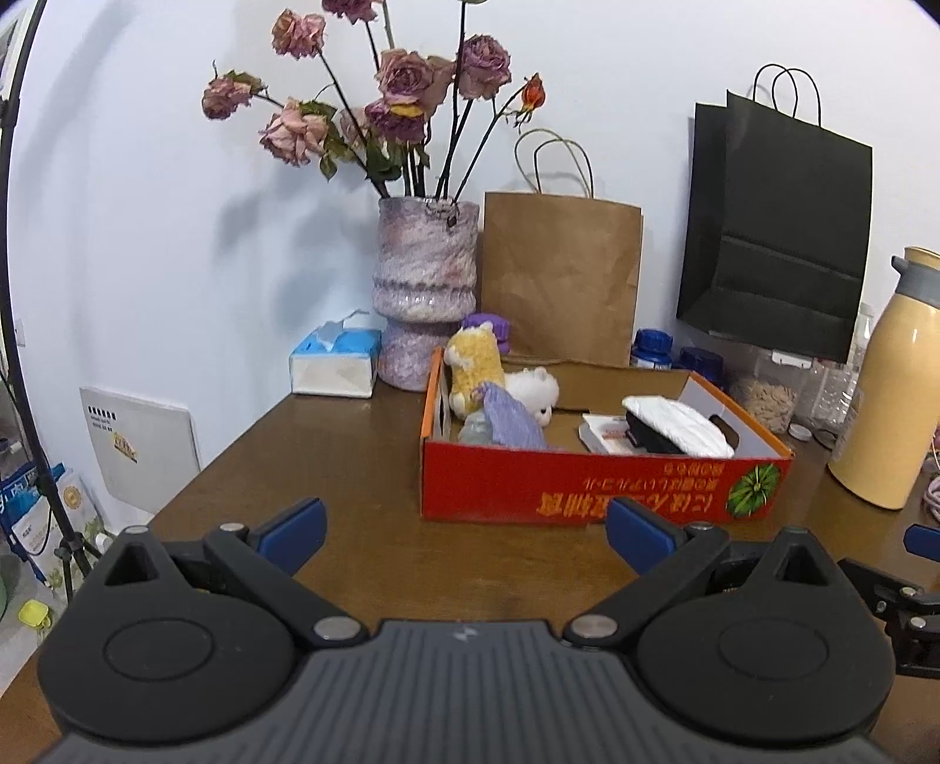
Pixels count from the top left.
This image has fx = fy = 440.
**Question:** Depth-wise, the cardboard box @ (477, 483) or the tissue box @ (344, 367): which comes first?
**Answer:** cardboard box

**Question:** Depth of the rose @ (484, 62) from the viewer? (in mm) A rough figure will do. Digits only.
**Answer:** 331

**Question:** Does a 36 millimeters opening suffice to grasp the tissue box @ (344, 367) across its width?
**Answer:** No.

